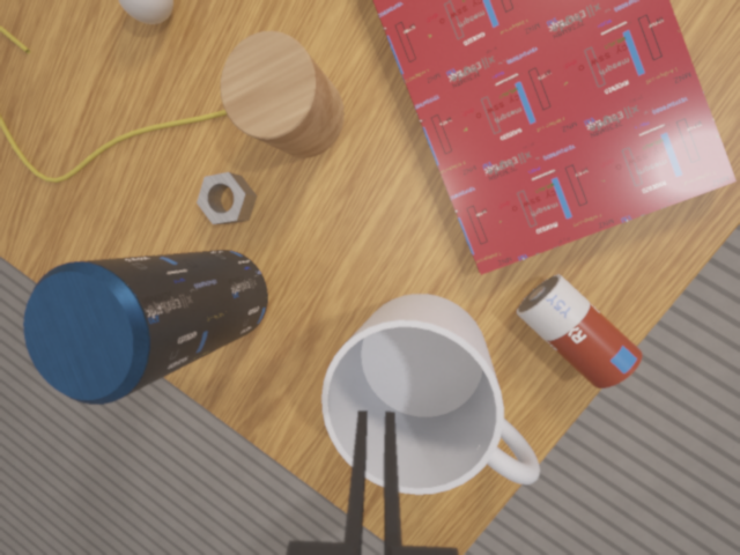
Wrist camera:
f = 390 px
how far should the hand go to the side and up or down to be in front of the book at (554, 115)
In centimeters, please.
right 9.8 cm, up 11.7 cm
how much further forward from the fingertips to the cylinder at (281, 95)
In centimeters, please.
roughly 10.8 cm
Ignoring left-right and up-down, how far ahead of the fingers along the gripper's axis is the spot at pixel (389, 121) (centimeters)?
roughly 15.6 cm
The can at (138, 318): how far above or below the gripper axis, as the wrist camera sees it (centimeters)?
up 2.5 cm
